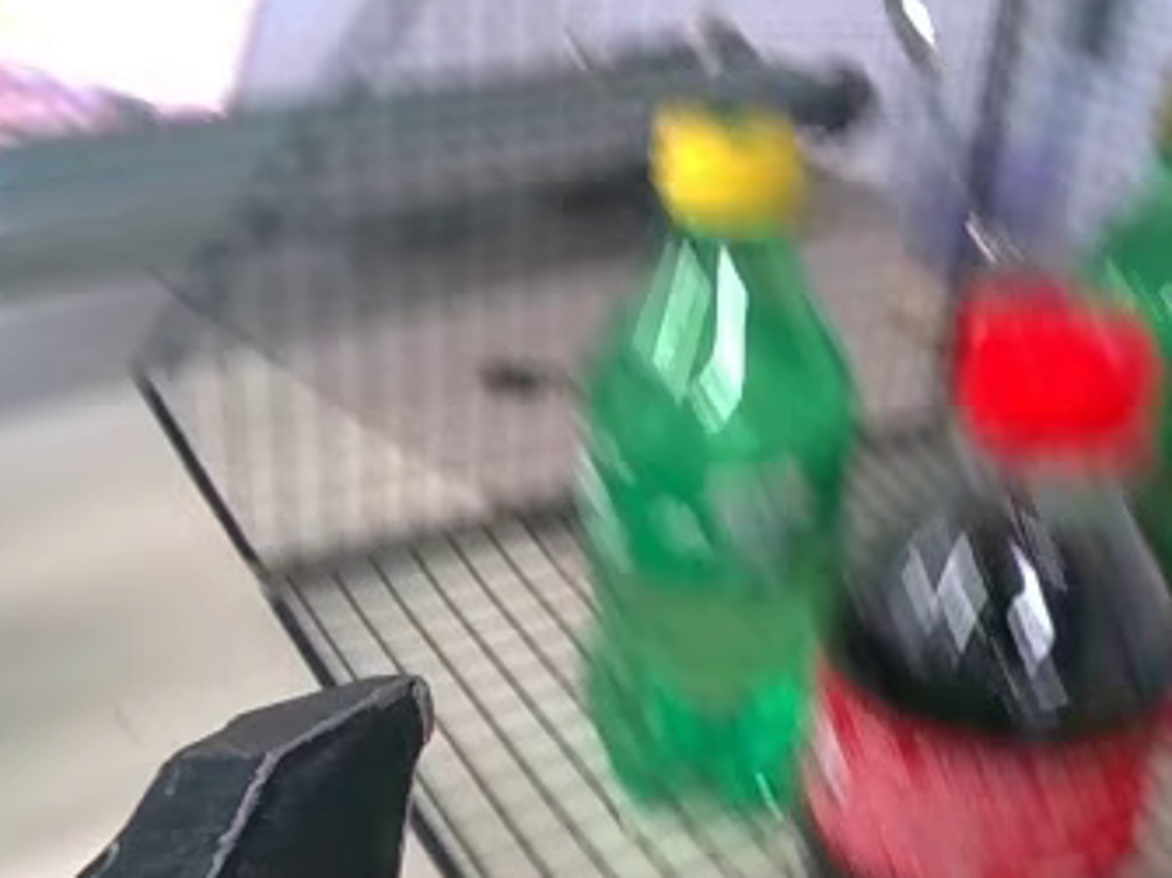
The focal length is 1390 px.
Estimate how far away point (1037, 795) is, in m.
0.233
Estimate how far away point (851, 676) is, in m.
0.233
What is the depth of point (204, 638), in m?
0.378
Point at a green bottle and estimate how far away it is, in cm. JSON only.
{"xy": [722, 397], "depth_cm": 28.7}
